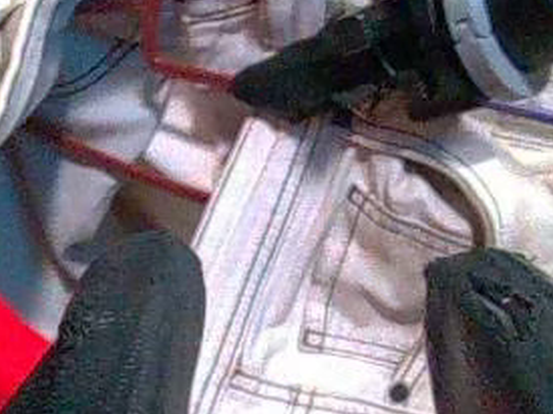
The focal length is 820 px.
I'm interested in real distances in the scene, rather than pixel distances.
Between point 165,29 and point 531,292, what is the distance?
310mm

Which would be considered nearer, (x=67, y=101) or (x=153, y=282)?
(x=153, y=282)

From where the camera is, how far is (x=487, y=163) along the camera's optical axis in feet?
1.062

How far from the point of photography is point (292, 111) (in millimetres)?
330

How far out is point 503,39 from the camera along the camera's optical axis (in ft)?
0.909

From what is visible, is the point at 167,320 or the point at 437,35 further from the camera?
the point at 437,35

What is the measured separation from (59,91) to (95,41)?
0.035 metres

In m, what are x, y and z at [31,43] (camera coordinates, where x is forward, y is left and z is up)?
(0.348, 0.106, 0.070)

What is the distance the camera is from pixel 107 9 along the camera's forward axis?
37.8cm

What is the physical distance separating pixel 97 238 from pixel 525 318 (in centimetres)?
39.3

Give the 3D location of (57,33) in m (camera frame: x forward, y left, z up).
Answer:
(0.369, 0.100, 0.079)

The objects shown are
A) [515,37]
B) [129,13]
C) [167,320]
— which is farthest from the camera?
[129,13]

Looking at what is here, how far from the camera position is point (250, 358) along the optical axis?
33.1 cm

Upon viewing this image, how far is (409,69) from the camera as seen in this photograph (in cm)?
29.4

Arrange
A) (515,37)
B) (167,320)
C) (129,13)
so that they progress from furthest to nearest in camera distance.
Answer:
(129,13) > (515,37) > (167,320)

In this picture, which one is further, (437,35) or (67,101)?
(67,101)

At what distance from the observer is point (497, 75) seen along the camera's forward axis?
27.7 cm

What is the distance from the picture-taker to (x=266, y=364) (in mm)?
333

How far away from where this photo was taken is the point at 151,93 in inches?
15.75

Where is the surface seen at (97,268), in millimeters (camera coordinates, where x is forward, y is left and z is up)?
(89, 20, -7)

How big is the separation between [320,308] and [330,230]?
0.033 meters

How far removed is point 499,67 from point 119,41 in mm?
191

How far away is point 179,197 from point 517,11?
197mm
